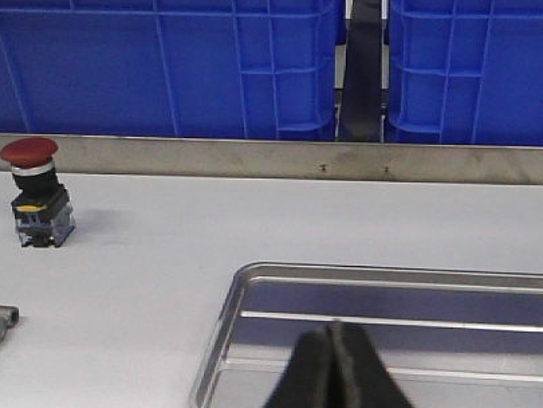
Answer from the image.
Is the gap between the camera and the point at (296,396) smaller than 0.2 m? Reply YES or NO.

YES

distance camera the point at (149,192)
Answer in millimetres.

~571 mm

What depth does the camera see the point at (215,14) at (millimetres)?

~512 mm

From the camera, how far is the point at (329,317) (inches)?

~15.9 in

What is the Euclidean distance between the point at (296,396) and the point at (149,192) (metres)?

~0.495 m

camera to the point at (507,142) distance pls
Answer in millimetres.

~538 mm

